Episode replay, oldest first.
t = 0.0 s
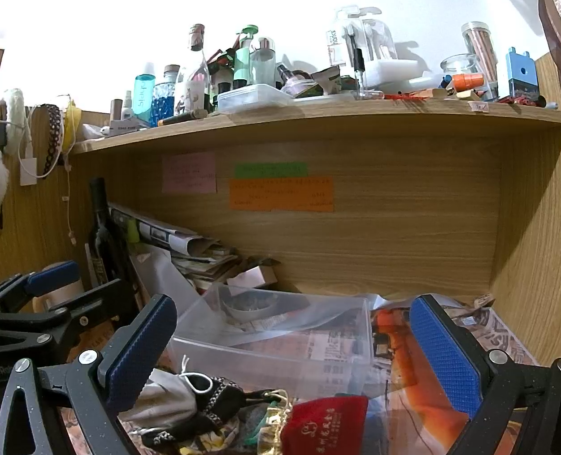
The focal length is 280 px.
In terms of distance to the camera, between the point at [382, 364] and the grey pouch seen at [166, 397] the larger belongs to the point at [382, 364].
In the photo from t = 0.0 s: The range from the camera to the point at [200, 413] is 216 millimeters.
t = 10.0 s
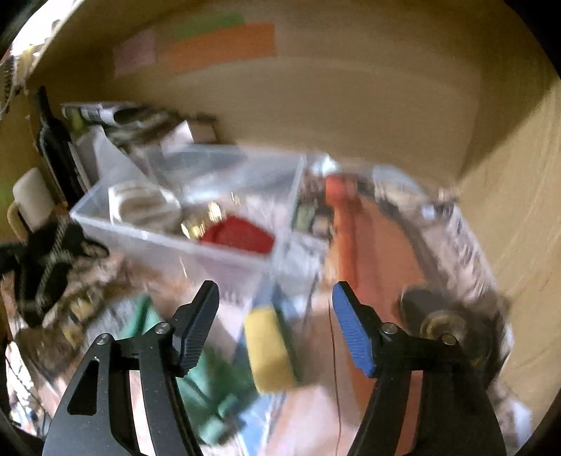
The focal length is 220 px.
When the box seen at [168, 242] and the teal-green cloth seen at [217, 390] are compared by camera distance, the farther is the box.
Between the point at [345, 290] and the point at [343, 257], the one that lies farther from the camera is the point at [343, 257].
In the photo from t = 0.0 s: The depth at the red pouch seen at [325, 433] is 177 millimeters.
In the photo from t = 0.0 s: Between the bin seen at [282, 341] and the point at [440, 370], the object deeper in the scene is the bin seen at [282, 341].
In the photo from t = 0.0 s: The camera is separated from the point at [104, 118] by 476 millimeters.
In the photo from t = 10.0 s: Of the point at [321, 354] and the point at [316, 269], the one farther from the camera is the point at [316, 269].
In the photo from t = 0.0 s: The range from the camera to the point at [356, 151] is 451 millimeters.
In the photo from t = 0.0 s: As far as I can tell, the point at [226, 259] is 506 millimeters from the camera.
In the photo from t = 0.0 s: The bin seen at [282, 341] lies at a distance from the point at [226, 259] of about 184 millimeters.
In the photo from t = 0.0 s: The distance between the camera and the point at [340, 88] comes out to 256 millimeters.
